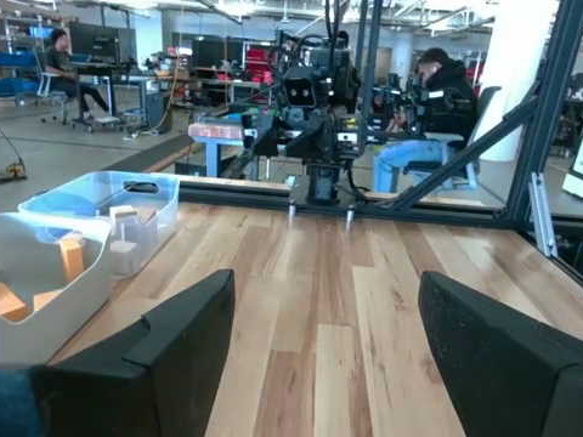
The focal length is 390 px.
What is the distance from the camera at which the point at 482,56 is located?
11.681 ft

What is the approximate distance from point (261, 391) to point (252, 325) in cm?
8.8

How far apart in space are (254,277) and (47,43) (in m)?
4.890

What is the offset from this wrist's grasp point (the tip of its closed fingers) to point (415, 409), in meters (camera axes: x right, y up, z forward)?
(0.087, -0.132, 0.198)

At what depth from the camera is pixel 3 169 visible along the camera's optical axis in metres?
3.580

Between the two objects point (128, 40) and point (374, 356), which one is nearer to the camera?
point (374, 356)

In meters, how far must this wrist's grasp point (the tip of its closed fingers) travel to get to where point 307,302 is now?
0.342

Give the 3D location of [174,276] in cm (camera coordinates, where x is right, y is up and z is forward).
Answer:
(-14.3, -7.0, 48.1)

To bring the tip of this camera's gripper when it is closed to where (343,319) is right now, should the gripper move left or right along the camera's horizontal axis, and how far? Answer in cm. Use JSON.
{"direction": "right", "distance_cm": 4.3}

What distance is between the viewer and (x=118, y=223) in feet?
1.497

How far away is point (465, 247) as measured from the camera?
0.622m

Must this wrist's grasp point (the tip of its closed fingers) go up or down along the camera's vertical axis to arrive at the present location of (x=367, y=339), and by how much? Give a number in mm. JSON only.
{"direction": "down", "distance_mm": 100}

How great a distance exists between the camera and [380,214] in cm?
72.3

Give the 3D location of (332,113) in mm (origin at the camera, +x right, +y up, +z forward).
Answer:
(60, 153, 575)

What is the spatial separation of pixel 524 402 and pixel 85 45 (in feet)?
16.665

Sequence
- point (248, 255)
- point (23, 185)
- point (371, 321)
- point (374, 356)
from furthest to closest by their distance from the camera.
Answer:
point (23, 185) > point (248, 255) > point (371, 321) > point (374, 356)

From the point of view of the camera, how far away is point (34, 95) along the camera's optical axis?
4.667 meters

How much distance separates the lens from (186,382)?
0.231 ft

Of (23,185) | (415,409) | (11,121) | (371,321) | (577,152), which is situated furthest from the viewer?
(11,121)

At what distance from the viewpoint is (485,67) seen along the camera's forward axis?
10.286ft

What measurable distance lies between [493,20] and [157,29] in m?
3.288

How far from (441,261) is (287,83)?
0.347m

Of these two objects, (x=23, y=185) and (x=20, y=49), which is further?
(x=20, y=49)

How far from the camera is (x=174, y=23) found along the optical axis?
4.182 metres

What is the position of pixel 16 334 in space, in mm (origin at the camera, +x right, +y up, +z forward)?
(-201, -85, 288)

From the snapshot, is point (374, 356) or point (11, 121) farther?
point (11, 121)

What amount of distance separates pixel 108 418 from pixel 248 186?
0.784 m
